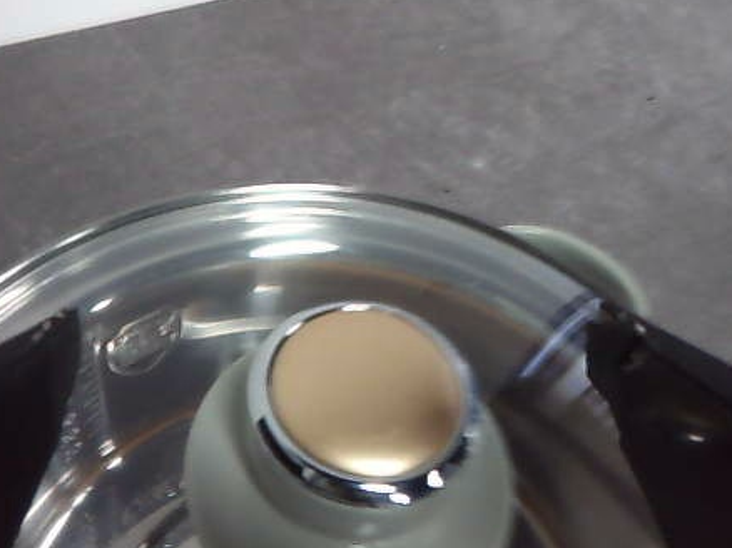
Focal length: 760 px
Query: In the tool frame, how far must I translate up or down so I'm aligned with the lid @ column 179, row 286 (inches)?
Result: down 2.2 in
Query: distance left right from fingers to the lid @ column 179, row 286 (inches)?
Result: left 2.2 in
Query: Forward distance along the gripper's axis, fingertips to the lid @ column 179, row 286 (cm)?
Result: 12.0 cm
